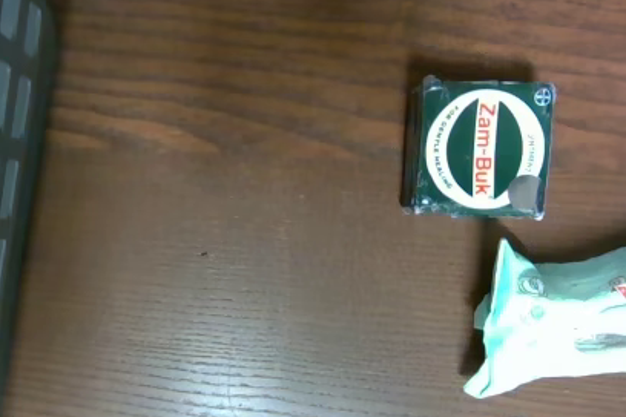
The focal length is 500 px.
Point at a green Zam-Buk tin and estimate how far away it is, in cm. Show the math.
Pixel: (479, 123)
Edge pixels: (474, 215), (482, 82)
Size in the image = √((482 − 474)² + (215 − 82)²) = 133 px
Physical size ≈ 6.2 cm
Distance from the camera = focal length × physical size ÷ size in the image = 500 × 6.2 ÷ 133 = 23.3 cm
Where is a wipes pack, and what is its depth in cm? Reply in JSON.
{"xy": [619, 311], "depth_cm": 22.4}
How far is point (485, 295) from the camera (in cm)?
26.4
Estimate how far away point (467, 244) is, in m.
0.262
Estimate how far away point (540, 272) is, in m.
0.242
